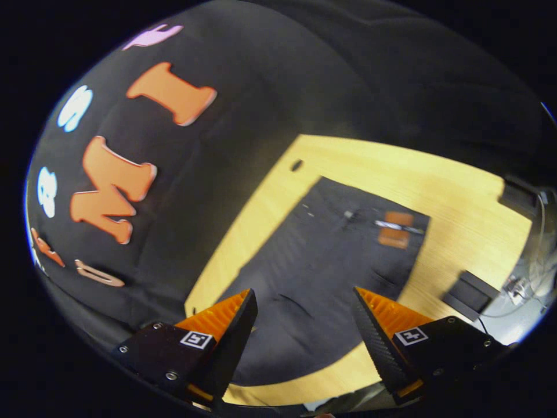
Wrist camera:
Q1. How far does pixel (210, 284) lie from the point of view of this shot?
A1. 66.7 centimeters

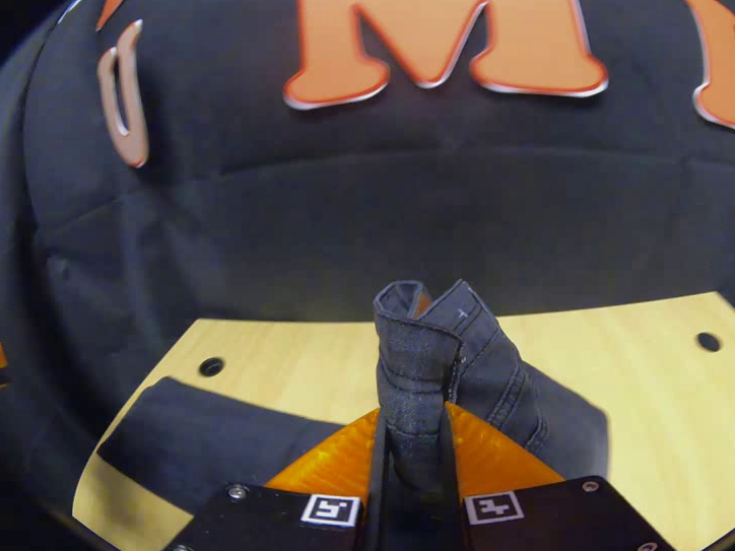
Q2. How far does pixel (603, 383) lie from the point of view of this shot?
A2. 32.8 centimeters

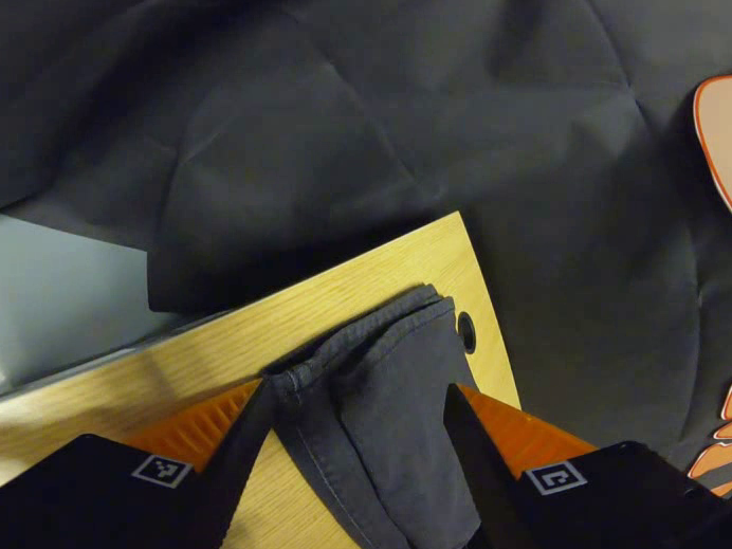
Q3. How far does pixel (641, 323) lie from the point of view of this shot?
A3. 39.4 centimeters

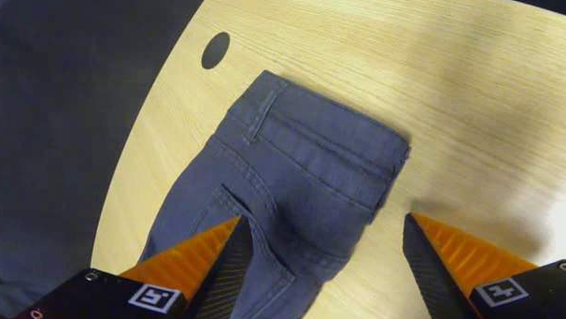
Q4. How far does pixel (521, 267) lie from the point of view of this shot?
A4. 7.7 centimeters

